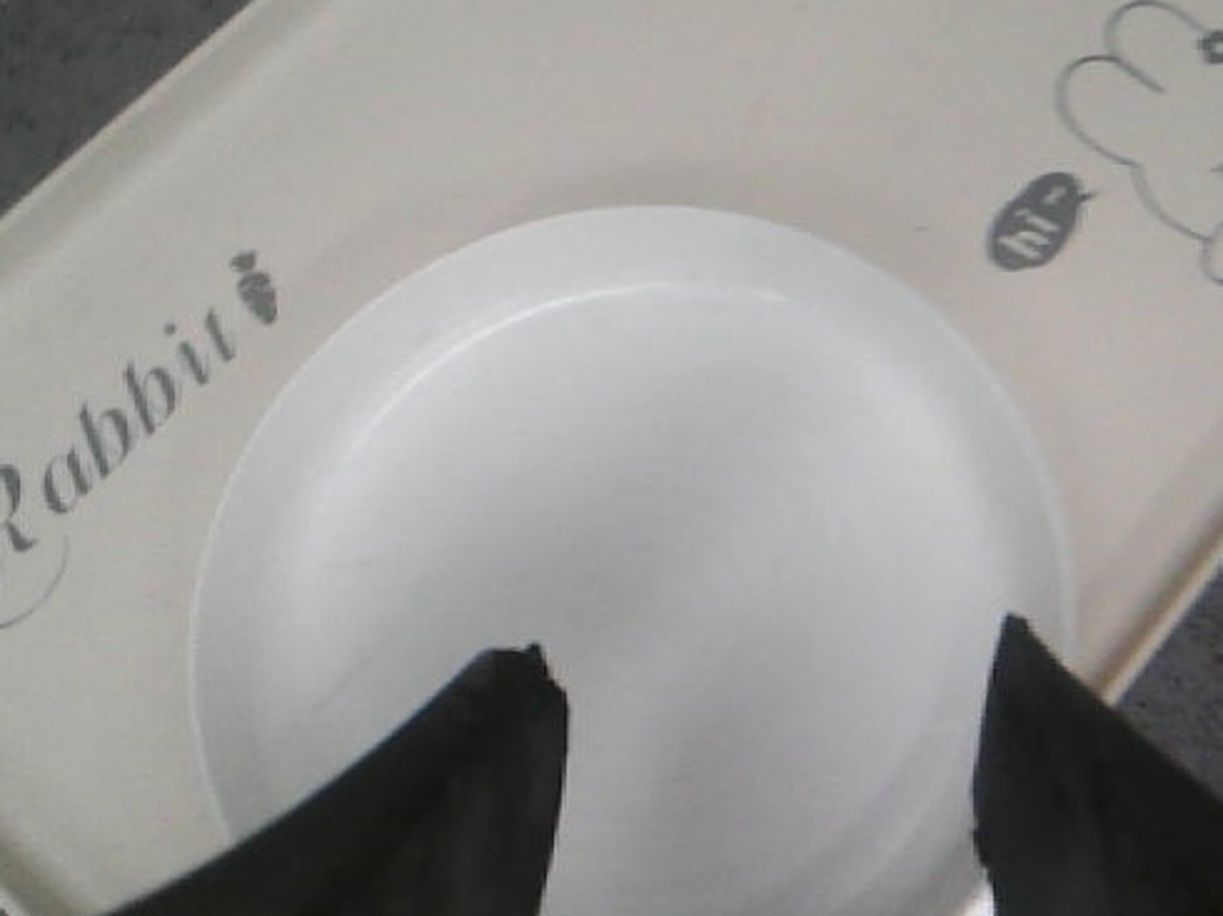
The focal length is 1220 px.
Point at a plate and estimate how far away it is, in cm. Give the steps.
Pixel: (667, 445)
Endpoints: (324, 345), (962, 901)
Size in the image = √((962 − 324)² + (901 − 345)²) = 846 px
Physical size ≈ 17.9 cm
Distance = focal length × physical size / size in the image = 1220 × 17.9 / 846 = 25.8 cm
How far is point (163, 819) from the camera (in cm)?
25.9
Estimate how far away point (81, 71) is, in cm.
31.2
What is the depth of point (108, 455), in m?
0.281
